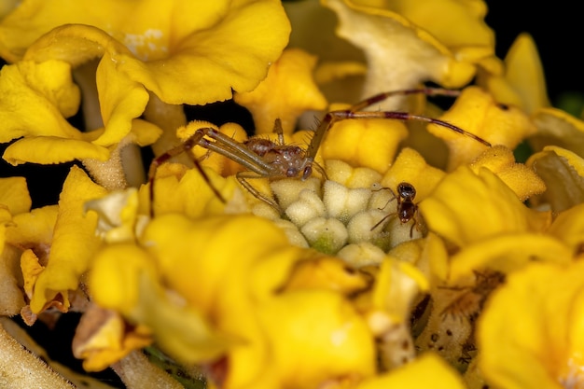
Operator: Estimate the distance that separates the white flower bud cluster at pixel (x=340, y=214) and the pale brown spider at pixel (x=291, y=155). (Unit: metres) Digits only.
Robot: 0.007
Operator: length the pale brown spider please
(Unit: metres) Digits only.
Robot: 0.017
